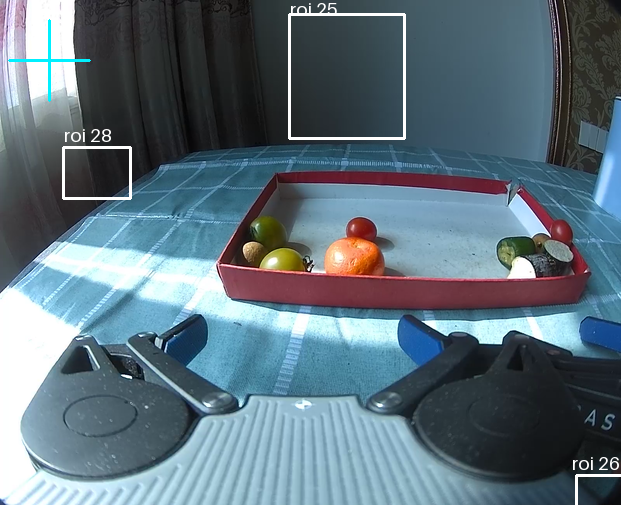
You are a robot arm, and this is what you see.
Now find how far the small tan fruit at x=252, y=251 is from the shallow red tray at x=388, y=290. ~107 mm.
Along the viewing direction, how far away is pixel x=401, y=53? ~862 mm.
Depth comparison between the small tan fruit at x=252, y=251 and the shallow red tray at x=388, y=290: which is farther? The small tan fruit.
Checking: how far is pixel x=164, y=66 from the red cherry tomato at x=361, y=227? ~824 mm.
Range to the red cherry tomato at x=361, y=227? ~248 mm.
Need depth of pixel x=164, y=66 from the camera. ~675 mm.
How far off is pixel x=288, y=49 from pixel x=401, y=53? ~473 mm.
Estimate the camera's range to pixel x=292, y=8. ~909 mm.
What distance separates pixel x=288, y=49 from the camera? ~1020 mm.
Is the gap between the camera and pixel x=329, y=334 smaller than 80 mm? No.
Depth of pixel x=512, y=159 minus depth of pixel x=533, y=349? ~438 mm.
